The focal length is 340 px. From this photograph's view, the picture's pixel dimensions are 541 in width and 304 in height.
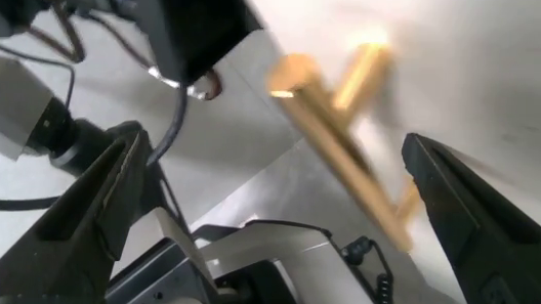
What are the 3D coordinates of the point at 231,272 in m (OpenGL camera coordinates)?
(-0.067, -0.204, -0.564)

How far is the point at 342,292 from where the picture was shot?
0.498 m

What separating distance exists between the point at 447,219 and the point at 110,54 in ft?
2.064

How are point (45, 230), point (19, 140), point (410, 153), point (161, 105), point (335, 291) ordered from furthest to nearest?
point (161, 105)
point (335, 291)
point (19, 140)
point (410, 153)
point (45, 230)

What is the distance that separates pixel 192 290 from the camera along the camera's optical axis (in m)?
0.369

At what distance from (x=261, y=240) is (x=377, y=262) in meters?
0.193

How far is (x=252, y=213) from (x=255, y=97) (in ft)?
1.211

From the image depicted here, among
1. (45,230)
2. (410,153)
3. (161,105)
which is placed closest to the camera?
(45,230)

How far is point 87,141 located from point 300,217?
1.985 ft

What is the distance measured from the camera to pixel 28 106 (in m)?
0.358

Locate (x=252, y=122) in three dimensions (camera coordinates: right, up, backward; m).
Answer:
(-0.047, 0.076, -0.858)

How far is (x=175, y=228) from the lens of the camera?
0.409m

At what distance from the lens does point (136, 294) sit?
38.5cm

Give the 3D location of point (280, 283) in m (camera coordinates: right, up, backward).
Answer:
(0.015, -0.209, -0.535)

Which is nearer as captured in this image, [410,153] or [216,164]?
[410,153]

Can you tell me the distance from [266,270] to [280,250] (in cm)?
4.0

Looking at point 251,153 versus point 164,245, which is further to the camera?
point 251,153

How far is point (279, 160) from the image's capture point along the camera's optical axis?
100.8 cm

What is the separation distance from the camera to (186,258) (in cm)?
38.8

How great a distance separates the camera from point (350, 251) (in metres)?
0.540

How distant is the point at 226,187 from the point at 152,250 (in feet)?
1.990

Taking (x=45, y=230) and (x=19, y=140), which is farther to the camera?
(x=19, y=140)

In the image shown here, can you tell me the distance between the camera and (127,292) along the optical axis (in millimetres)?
380
